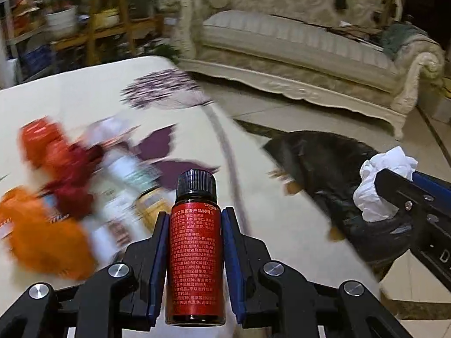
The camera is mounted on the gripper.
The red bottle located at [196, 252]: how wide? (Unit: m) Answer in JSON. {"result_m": 0.021}
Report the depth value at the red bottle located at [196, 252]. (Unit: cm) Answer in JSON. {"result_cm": 9.4}
